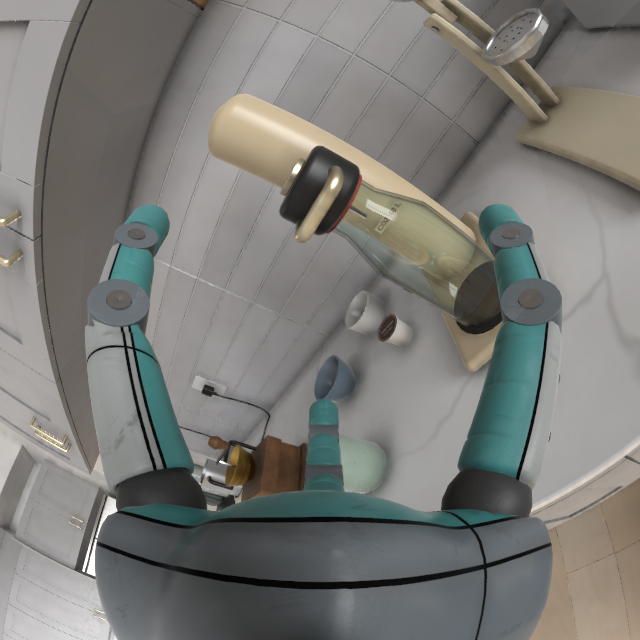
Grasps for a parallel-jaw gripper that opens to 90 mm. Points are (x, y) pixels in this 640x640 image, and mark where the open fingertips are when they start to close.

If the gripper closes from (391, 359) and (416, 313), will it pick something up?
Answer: Yes

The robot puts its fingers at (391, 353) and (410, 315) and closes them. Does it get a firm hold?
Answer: Yes

